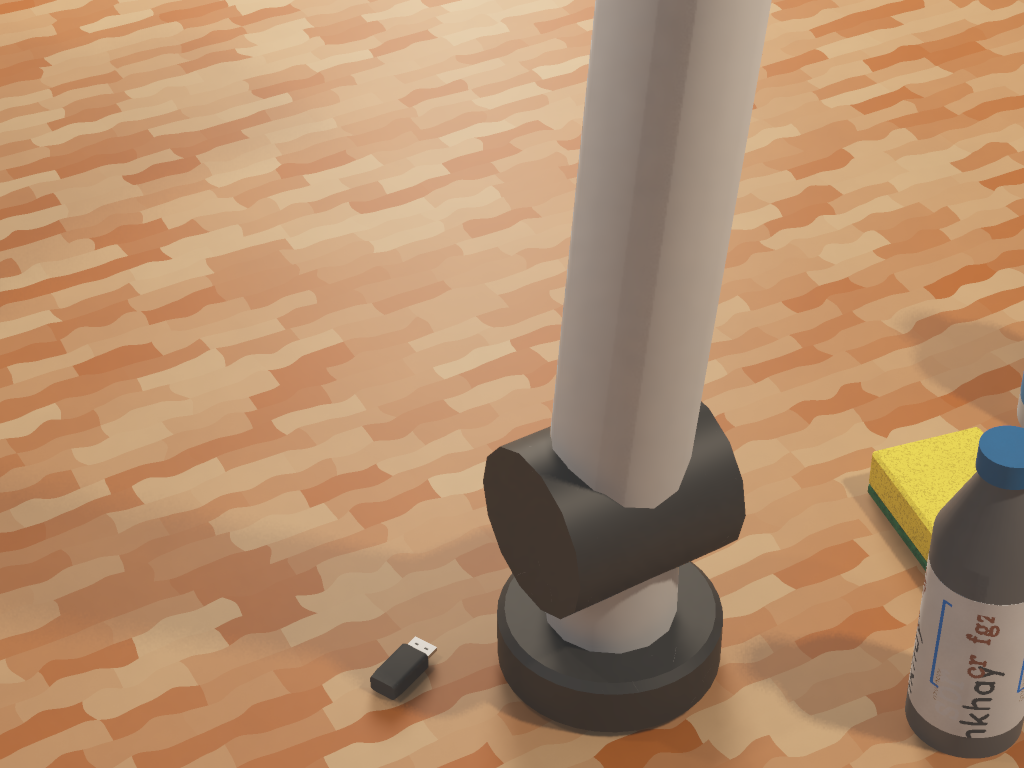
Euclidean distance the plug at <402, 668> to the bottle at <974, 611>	0.29 metres
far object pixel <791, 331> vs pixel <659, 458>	pixel <791, 331>
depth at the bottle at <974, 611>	0.95 metres
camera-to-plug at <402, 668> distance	1.05 metres
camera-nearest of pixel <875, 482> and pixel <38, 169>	pixel <875, 482>
